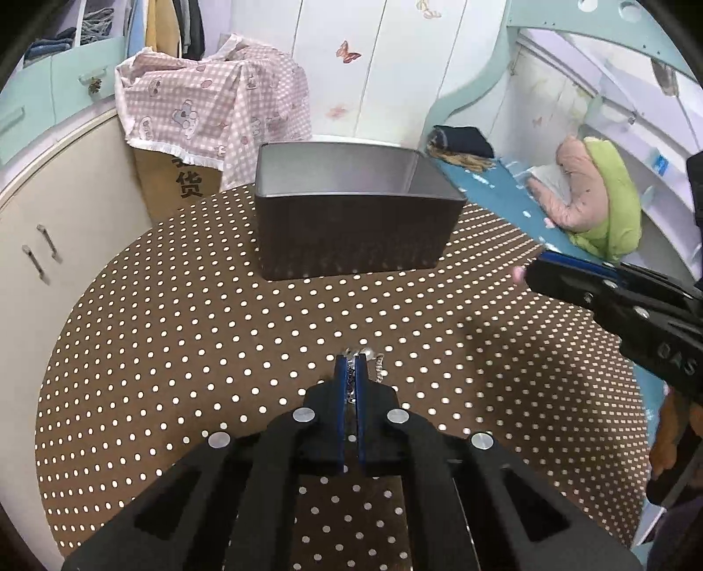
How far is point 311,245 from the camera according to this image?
0.567 ft

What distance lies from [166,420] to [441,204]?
0.713ft

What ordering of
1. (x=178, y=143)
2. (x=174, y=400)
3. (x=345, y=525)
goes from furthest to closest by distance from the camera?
(x=178, y=143) > (x=174, y=400) > (x=345, y=525)

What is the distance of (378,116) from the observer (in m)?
1.272

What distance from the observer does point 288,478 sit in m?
0.056

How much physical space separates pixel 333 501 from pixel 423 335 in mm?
118

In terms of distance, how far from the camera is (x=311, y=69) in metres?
1.027

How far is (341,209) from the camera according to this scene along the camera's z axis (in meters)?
0.156

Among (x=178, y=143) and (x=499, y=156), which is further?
(x=499, y=156)

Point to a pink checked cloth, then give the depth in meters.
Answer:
[211, 110], 0.530 meters

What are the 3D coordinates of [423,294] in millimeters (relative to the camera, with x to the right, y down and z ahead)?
(54, 0, 203)

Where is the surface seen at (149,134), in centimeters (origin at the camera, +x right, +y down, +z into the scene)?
(-62.3, -49.1, 55.0)

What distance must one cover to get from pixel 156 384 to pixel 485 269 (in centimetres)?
28.0

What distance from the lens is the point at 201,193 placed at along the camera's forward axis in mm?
783

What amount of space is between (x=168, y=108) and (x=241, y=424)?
2.851 ft

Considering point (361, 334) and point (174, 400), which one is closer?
point (174, 400)

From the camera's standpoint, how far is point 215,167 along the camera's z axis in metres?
0.634

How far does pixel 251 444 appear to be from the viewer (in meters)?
0.069
